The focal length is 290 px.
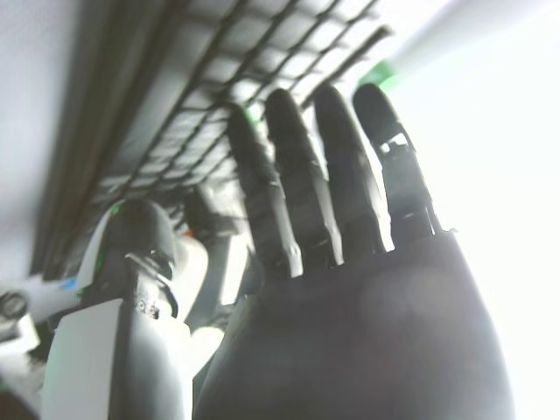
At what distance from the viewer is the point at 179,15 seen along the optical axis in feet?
0.312

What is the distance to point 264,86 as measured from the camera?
151 millimetres

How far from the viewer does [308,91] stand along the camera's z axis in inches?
6.82
